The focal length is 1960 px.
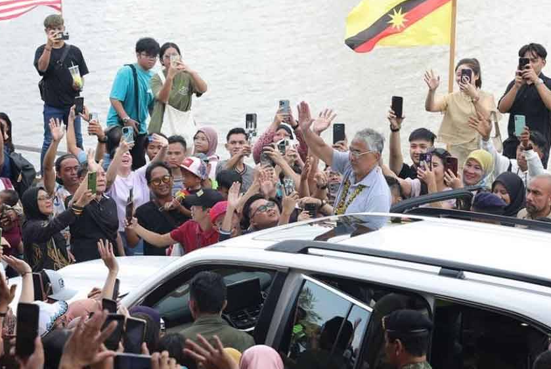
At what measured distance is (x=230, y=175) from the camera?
1573 centimetres

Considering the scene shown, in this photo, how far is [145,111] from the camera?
813 inches

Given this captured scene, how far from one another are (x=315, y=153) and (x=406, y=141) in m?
15.7

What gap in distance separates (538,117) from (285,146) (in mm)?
2570

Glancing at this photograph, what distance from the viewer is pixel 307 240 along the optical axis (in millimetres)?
9061

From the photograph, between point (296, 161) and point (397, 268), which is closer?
point (397, 268)

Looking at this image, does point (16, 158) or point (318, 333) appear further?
point (16, 158)

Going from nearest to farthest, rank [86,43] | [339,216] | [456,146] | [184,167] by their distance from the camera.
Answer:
[339,216]
[184,167]
[456,146]
[86,43]

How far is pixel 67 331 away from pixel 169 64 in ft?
40.8

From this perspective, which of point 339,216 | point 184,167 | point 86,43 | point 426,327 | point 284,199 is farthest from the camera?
point 86,43

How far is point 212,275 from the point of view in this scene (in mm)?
8937

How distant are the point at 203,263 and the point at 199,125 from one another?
2582cm

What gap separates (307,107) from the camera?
14530mm

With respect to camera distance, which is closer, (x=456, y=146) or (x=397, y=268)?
(x=397, y=268)

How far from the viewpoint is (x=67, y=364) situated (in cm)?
624

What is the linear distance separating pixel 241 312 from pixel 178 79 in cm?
1077

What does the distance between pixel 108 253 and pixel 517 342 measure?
348 cm

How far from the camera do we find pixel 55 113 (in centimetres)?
2154

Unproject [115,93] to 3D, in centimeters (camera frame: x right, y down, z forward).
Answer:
(-168, -95, 2053)

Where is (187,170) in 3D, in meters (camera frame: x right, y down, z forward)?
(-0.71, -0.11, 15.91)

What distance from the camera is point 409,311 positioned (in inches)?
300

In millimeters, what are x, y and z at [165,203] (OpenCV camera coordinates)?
(-883, 150, 15682)

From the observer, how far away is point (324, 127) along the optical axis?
1525cm
